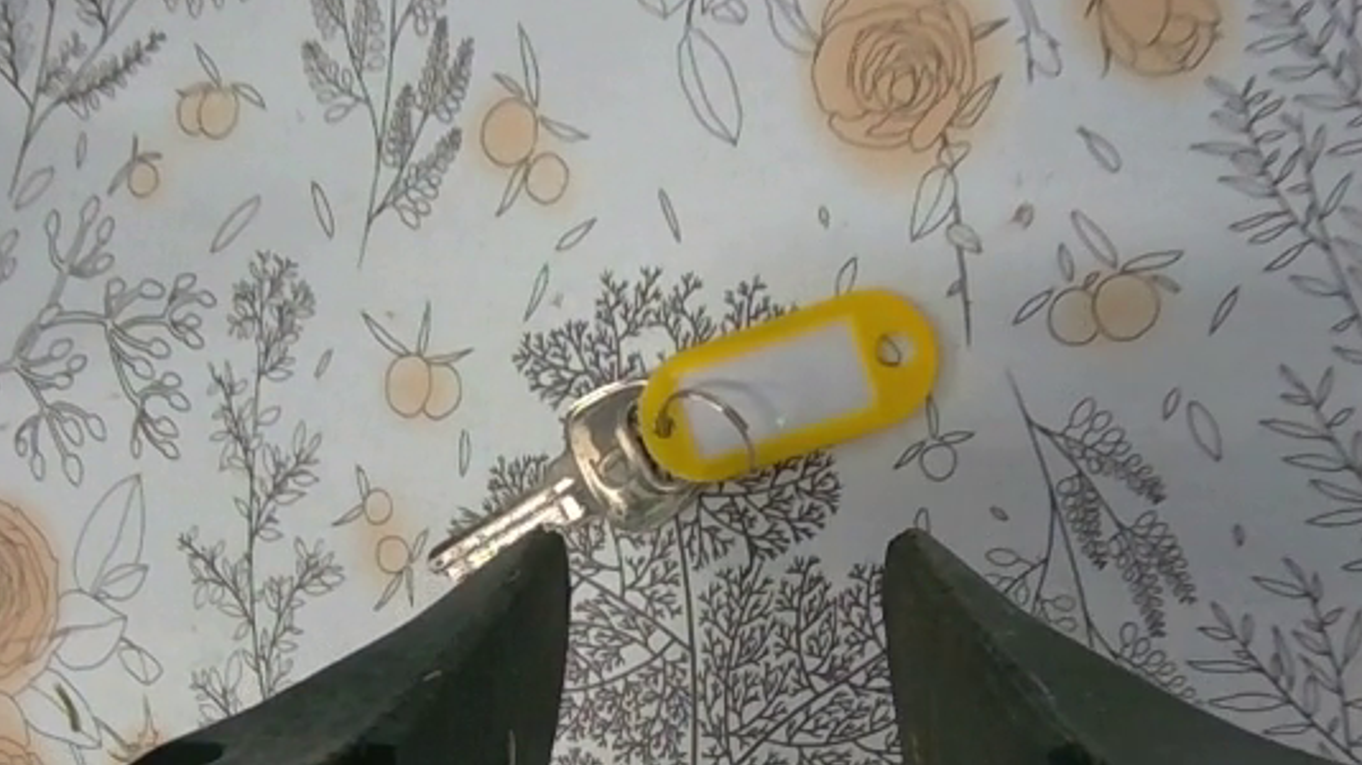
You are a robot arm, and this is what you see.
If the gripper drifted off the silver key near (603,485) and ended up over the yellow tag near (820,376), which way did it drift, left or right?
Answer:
right
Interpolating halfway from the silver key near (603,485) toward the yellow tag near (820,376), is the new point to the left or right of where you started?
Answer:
right
